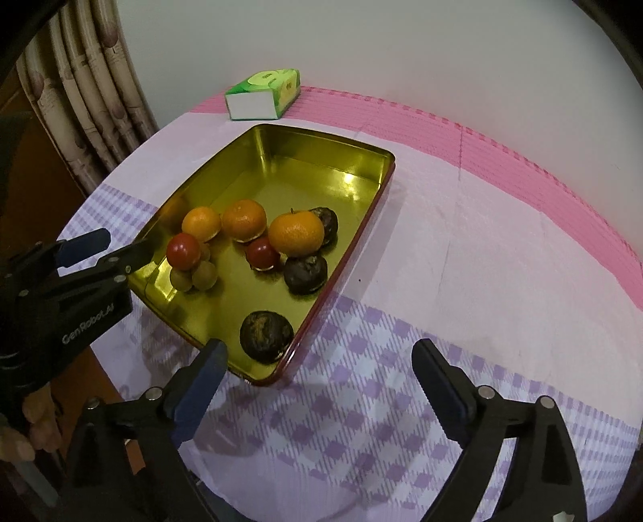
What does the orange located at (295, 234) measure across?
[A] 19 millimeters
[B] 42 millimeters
[B]
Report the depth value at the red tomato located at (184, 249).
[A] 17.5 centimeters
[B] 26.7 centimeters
[A]
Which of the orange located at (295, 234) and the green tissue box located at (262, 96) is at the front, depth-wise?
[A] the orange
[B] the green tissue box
[A]
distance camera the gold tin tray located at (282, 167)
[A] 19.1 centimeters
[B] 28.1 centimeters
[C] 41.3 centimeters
[B]
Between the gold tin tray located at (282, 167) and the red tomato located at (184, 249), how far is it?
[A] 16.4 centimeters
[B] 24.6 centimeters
[A]
